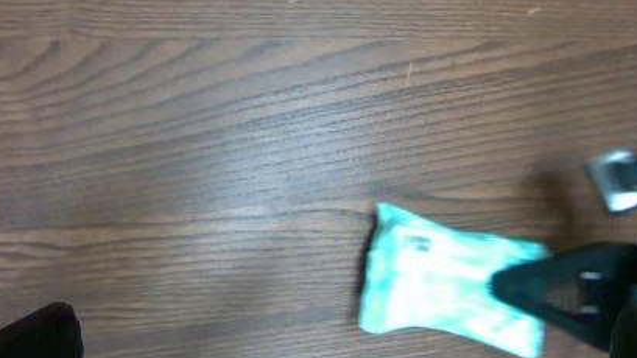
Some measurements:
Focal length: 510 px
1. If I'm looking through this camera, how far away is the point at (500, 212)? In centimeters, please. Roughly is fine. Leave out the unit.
39
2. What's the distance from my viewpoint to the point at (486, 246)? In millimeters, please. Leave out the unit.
368
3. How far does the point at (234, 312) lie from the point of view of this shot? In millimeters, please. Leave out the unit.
342
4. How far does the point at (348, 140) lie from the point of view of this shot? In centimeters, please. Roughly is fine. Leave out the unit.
37
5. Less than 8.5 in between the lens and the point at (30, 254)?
No
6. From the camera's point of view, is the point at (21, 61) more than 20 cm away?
Yes
